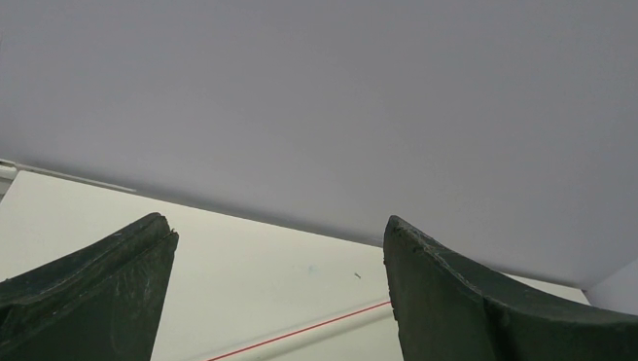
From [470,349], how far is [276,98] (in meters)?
0.486

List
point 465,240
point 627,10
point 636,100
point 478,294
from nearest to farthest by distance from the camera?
point 478,294
point 627,10
point 636,100
point 465,240

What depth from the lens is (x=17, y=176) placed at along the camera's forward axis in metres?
0.546

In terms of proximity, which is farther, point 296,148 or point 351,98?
point 296,148

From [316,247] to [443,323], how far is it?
59.8 cm

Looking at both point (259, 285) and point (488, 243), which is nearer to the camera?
point (259, 285)

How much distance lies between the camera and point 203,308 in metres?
0.526

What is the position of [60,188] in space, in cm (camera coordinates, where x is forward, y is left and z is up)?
(56.0, 35.9, -1.1)

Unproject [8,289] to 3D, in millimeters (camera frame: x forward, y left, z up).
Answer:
(78, 61, -21)

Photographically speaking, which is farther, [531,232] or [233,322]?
[531,232]

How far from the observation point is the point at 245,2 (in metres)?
0.447

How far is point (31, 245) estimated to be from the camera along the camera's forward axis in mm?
490

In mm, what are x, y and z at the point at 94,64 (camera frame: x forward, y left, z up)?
(476, 264, 136)

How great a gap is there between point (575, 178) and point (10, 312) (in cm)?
79.5

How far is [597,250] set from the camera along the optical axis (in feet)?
2.868

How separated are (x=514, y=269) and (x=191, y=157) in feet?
2.247

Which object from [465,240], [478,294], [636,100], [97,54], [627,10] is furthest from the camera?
[465,240]

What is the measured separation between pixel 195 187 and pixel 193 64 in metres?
0.204

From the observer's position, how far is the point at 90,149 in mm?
560

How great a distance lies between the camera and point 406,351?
0.391 ft

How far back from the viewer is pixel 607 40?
53.5 cm

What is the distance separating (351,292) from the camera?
646 millimetres

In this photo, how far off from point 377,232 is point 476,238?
192 millimetres
